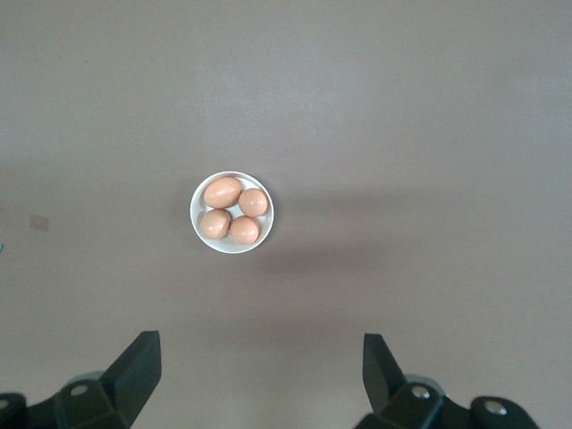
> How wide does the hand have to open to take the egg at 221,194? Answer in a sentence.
The span of the egg at 221,194 from edge to edge is 5.7 cm.
